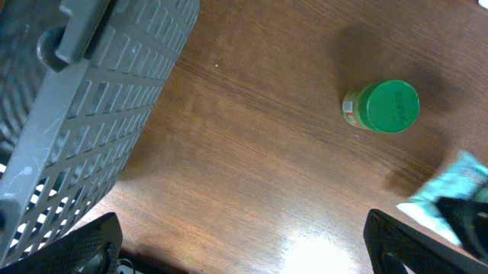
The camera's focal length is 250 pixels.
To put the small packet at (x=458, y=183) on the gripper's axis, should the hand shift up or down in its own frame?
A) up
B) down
B

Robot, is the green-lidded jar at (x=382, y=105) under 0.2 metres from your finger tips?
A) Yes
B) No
B

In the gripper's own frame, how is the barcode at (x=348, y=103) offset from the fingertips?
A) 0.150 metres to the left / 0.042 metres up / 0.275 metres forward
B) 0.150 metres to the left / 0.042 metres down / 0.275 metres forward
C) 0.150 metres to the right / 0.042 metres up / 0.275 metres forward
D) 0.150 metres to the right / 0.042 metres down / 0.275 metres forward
D

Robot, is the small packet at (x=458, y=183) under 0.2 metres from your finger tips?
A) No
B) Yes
A

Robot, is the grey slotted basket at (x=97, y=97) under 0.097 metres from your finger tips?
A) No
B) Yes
A

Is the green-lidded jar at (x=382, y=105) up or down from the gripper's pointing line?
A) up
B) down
B

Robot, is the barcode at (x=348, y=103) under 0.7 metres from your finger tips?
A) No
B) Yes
B

